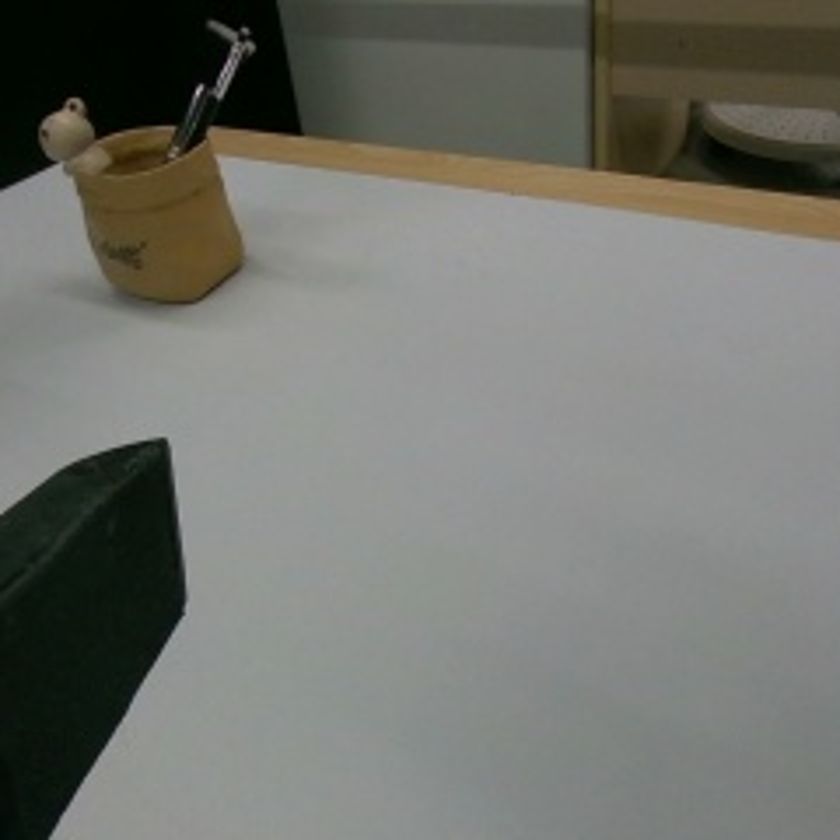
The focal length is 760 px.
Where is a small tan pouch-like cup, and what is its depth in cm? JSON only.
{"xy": [155, 211], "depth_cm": 39.4}
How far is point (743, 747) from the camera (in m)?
0.205
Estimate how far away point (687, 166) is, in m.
1.928
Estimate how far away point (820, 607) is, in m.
0.236
